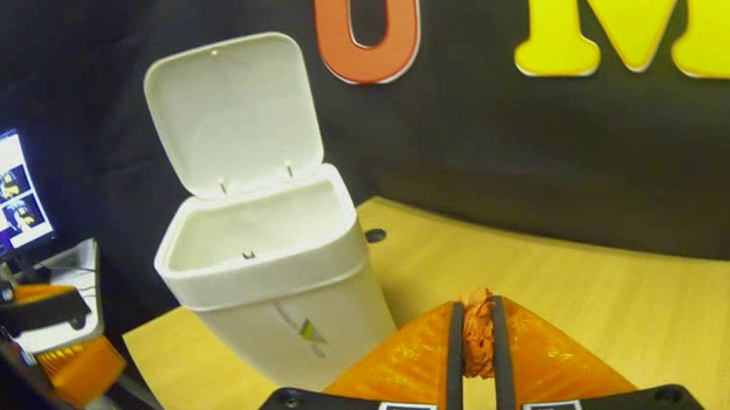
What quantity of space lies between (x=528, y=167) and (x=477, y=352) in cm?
50.1

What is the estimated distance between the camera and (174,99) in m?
0.396

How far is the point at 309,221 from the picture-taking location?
0.512 m

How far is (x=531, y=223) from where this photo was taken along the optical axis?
0.622m

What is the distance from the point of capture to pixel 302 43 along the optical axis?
0.792m

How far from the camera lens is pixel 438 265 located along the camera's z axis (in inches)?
25.90

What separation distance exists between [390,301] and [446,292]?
0.307 ft

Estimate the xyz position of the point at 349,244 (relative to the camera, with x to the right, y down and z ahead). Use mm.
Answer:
(-14, 37, 307)

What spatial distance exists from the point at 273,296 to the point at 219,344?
0.465 metres

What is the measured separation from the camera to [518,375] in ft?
0.269

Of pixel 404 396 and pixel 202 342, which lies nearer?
pixel 404 396

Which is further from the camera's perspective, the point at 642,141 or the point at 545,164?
the point at 545,164

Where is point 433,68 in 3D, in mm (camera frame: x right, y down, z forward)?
(103, -248, 556)

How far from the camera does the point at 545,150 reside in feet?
1.634

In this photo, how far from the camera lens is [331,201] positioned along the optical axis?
497mm

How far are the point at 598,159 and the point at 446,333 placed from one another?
1.521 feet

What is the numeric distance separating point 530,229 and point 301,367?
0.482m

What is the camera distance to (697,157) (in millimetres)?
334

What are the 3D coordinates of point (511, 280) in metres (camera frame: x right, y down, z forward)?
(0.228, 0.148, 0.569)

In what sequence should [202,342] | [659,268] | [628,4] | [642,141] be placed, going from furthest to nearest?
[202,342] > [659,268] > [642,141] > [628,4]

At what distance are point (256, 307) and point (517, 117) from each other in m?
0.446

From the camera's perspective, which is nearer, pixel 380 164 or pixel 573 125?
pixel 573 125

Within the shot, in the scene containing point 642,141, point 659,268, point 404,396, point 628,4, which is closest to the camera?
point 404,396
